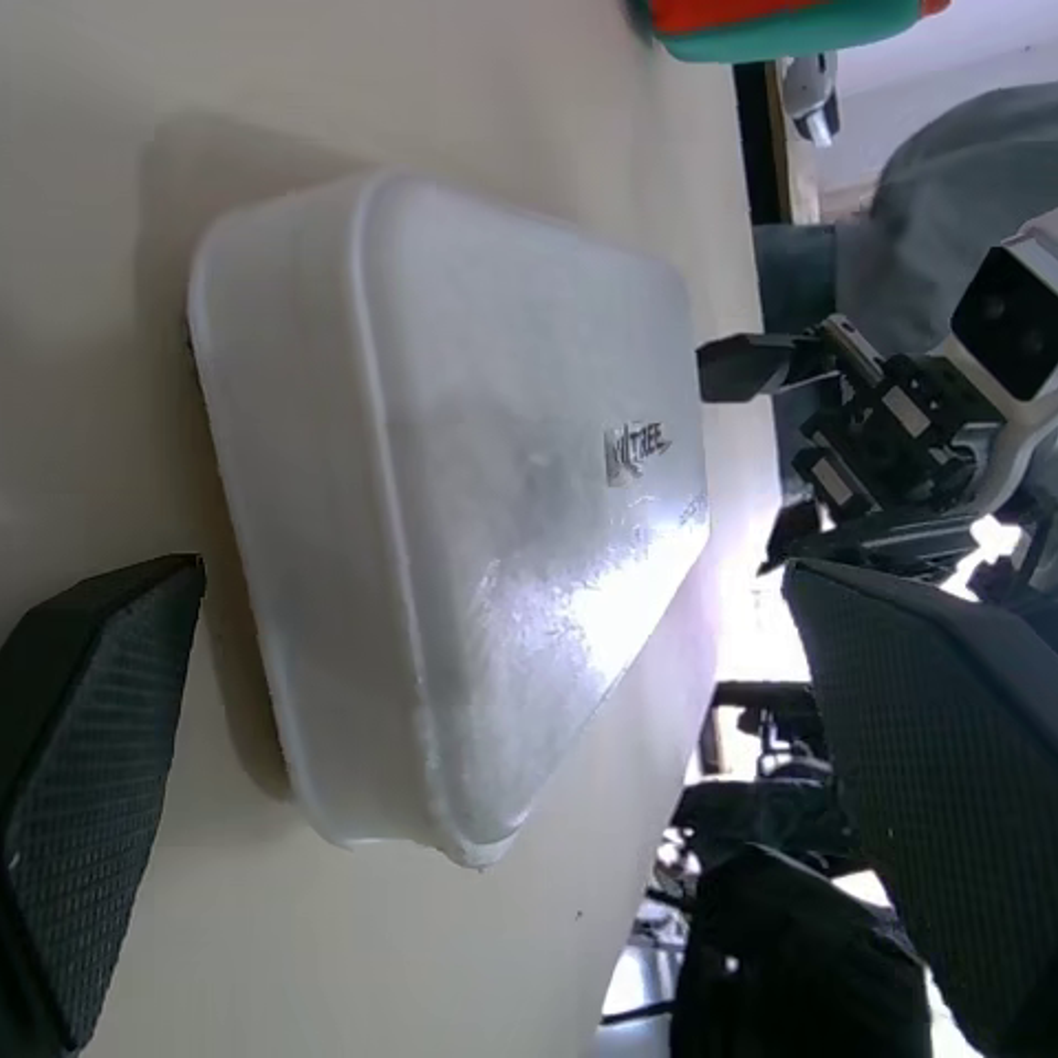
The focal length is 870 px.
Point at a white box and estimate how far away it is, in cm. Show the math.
Location: (452, 397)
Edges: (407, 176), (543, 785)
Apparent size = sqrt((543 - 407)^2 + (785 - 176)^2) = 624 px
True size: about 7.7 cm
Depth = focal length * true size / apparent size = 870 * 7.7 / 624 = 10.7 cm
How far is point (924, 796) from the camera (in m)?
0.074
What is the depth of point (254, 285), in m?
0.092
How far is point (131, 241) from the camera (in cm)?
9.9
